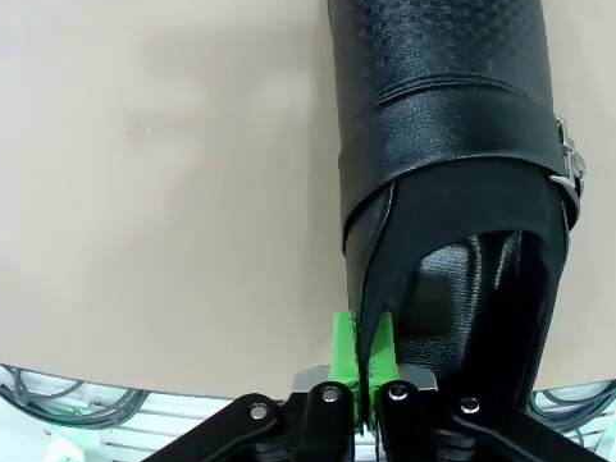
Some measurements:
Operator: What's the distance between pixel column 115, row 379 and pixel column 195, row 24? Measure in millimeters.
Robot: 188 mm
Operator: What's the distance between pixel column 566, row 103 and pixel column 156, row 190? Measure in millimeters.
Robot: 194 mm
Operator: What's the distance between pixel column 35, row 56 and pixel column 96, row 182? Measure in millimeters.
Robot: 67 mm
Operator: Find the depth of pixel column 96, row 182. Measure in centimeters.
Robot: 19.8 cm
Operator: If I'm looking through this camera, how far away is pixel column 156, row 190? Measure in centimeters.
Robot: 20.0 cm
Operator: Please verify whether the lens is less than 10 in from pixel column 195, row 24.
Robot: yes
